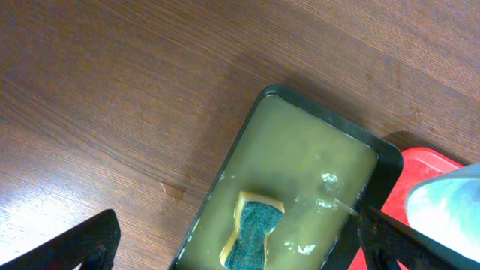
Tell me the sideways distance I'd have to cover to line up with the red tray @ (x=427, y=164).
right 248 millimeters
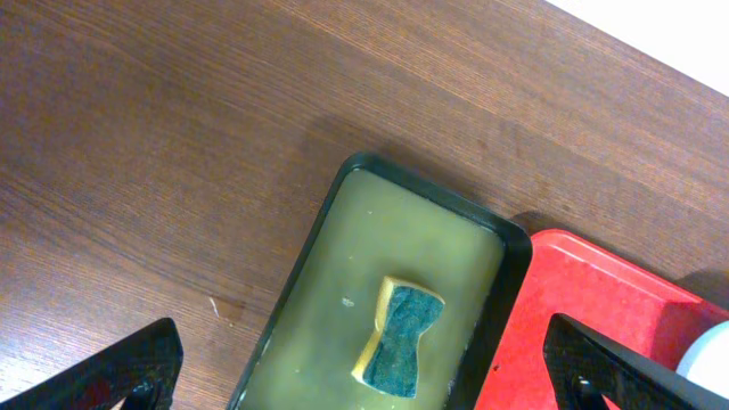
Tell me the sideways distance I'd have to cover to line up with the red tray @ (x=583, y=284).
right 225 millimeters
